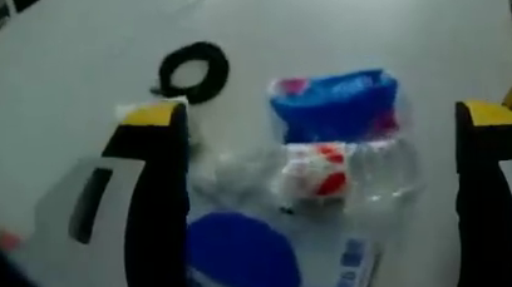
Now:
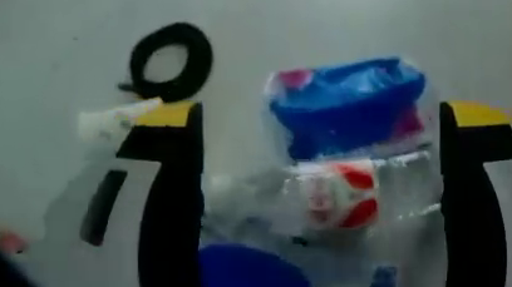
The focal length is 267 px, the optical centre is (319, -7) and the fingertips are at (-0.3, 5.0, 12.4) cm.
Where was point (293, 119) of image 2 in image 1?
[288, 113]
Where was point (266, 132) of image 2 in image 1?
[268, 125]
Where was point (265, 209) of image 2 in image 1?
[261, 183]
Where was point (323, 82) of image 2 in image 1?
[319, 87]
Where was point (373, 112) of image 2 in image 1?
[353, 110]
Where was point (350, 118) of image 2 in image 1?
[334, 114]
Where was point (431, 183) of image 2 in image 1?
[402, 169]
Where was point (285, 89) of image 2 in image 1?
[286, 92]
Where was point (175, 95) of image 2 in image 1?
[197, 98]
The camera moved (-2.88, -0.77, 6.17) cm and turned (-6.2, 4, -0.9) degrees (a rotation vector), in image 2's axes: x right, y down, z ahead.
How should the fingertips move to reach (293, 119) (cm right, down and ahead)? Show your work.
In image 1: (288, 113)
Lens distortion: significant, but it mostly cancels in the depth
With the camera's turn undone = (288, 113) rotated by (6.2, -4, 0.9) degrees = (269, 80)
Disparity in y = 80 - 119 = -39 px
Pixels from centre = 80 - (-7) = 87 px
Depth = (focal length * move down - pixels from centre * move ahead) / disparity = (267 * (-0.77) - 87 * 6.17) / (-39) = (-205.59 - 536.79) / (-39) = -742.38 / (-39) = 19.0 cm
Right of the camera ≈ -2.0 cm
Down from the camera ≈ 9.7 cm
Offset = (right, down, depth) - fingertips = (-2.0, 9.7, 19.0) - (-0.3, 5.0, 12.4) = (-1.7, 4.7, 6.6) cm
Between the fingers? no
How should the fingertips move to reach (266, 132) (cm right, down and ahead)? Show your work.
In image 1: (268, 125)
Lens distortion: significant, but it mostly cancels in the depth
With the camera's turn undone = (268, 125) rotated by (6.2, -4, 0.9) degrees = (249, 92)
Disparity in y = 92 - 132 = -40 px
Pixels from centre = 92 - (-7) = 99 px
Depth = (focal length * move down - pixels from centre * move ahead) / disparity = (267 * (-0.77) - 99 * 6.17) / (-40) = (-205.59 - 610.83) / (-40) = -816.42 / (-40) = 20.4 cm
Right of the camera ≈ -4.5 cm
Down from the camera ≈ 11.9 cm
Offset = (right, down, depth) - fingertips = (-4.5, 11.9, 20.4) - (-0.3, 5.0, 12.4) = (-4.2, 6.9, 8.0) cm
Between the fingers? no
